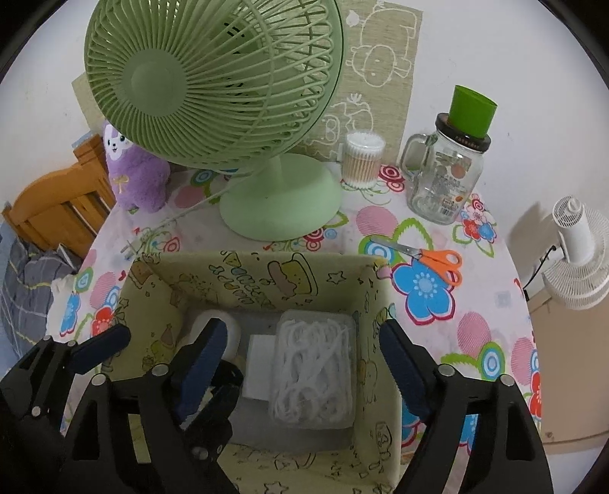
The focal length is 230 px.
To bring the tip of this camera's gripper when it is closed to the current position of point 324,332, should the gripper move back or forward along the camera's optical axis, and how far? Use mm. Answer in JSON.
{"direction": "forward", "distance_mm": 38}

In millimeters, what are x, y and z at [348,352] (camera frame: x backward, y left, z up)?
(-161, -34, -67)

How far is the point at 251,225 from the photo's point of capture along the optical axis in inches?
11.26

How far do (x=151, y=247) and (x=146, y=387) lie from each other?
0.29m

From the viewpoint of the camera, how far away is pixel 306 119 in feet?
0.45

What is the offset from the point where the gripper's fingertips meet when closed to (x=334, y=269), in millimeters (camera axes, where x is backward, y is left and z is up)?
(-27, -20, 30)

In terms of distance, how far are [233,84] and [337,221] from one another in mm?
219

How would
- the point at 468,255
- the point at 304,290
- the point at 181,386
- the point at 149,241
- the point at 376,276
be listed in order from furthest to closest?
the point at 149,241, the point at 468,255, the point at 304,290, the point at 376,276, the point at 181,386

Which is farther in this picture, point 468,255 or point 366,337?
point 468,255

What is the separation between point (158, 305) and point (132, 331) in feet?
0.12

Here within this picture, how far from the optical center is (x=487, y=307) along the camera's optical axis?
21.7 centimetres

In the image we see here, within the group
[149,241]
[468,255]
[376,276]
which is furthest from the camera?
[149,241]

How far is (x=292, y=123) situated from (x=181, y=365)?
151 mm

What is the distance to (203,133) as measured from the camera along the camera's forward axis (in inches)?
5.09

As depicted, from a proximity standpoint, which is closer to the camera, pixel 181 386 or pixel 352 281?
pixel 181 386

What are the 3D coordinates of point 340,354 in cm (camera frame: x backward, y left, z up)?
(-15.9, -2.7, -6.8)

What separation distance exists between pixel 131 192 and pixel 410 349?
403 millimetres

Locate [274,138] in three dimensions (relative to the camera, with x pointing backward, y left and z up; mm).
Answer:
(-150, 20, 87)

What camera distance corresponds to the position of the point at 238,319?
0.706 feet

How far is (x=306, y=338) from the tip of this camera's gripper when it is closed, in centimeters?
4.1

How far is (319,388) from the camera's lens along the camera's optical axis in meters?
0.14

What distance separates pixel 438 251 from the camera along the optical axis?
264mm

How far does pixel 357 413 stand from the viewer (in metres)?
0.14

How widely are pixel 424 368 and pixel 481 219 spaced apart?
1.128 feet

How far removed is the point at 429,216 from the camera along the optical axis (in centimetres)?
28.4

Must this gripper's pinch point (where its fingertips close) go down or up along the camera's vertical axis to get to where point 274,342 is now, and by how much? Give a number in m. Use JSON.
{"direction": "down", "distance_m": 0.030}

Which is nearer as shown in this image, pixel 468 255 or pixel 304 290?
pixel 304 290
